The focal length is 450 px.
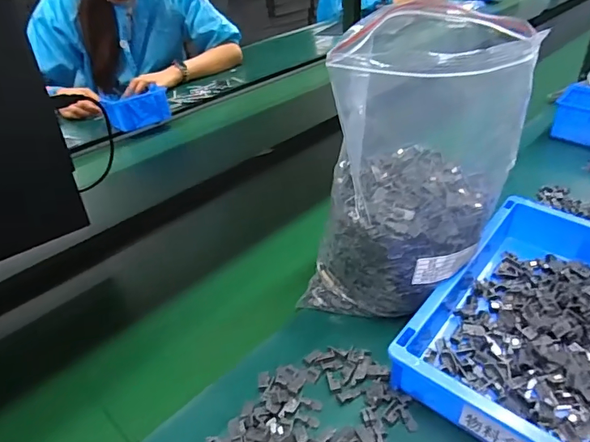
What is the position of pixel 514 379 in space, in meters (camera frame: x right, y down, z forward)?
(0.201, 0.146, 0.417)

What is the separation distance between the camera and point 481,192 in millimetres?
458

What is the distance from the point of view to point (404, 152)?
0.510 m

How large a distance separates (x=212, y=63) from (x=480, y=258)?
1051mm

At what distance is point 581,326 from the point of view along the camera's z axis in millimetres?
451

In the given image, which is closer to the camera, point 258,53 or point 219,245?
point 219,245

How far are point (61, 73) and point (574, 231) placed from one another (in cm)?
133.7

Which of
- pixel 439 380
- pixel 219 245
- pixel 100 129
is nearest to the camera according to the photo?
pixel 439 380

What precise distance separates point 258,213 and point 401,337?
37.3cm

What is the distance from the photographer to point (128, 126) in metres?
0.980

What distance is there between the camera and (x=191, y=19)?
132.9cm

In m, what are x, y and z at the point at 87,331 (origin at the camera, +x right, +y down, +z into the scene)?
(-0.251, 0.133, 0.544)

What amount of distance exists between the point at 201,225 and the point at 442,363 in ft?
1.437

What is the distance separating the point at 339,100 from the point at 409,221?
13.2cm

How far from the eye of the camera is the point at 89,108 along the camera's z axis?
109.7 centimetres

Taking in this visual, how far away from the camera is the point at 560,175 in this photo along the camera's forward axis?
779mm

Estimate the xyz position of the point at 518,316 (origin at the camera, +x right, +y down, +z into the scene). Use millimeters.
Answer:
(231, 99, 468)

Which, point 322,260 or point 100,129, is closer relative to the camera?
point 322,260

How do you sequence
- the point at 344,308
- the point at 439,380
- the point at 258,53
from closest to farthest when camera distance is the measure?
the point at 439,380
the point at 344,308
the point at 258,53

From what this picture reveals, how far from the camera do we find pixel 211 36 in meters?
1.344

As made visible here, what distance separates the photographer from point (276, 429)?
0.393 meters

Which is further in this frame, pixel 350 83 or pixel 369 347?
pixel 369 347

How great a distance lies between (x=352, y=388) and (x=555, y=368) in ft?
0.615
